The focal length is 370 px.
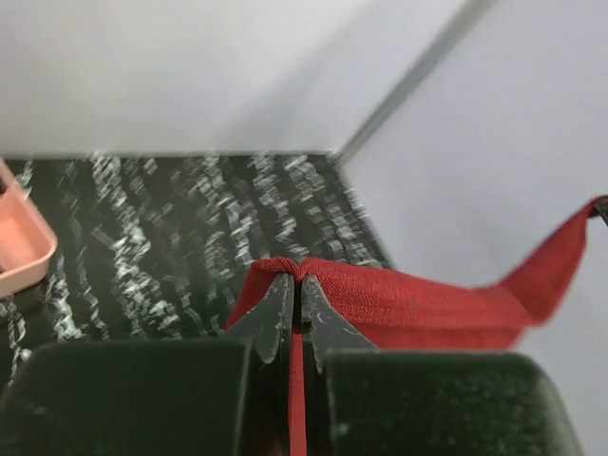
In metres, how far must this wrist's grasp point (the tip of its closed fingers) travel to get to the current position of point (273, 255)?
0.63

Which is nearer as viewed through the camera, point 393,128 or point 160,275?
point 160,275

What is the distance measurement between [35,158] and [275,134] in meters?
0.48

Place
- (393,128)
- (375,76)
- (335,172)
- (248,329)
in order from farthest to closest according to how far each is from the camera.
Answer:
(335,172) > (393,128) > (375,76) > (248,329)

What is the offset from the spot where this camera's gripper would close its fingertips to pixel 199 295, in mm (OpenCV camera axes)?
(-184, 93, 497)

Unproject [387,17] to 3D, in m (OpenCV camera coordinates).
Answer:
(0.154, -0.404, 0.693)

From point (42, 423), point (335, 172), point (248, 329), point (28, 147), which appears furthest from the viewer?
point (335, 172)

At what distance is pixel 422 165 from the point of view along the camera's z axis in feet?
2.95

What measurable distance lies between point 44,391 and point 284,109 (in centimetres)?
83.0

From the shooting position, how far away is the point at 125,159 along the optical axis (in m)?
0.71

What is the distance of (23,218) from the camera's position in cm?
52.6

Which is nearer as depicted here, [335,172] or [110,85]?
[110,85]

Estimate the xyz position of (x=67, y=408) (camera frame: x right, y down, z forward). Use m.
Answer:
(-0.019, 0.014, 0.030)

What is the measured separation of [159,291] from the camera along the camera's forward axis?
0.61 metres

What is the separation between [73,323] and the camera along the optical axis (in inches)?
20.85

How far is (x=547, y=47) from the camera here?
67.3 centimetres

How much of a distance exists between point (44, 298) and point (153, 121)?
348mm

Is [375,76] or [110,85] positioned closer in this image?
[110,85]

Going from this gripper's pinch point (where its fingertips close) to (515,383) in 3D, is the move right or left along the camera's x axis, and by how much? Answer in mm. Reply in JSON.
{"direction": "right", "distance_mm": 20}

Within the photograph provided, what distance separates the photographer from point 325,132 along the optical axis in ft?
3.19

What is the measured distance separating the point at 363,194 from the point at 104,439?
1.04m

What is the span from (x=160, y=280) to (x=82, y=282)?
11.5cm

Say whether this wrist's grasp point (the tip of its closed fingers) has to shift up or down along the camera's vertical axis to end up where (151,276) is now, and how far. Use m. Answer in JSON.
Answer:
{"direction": "down", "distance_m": 0.057}

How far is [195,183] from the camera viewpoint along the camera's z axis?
76.5 centimetres

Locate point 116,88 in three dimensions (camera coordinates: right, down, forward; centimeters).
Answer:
(-29.8, -22.5, 57.8)

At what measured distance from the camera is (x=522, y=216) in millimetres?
745

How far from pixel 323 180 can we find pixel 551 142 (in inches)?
19.98
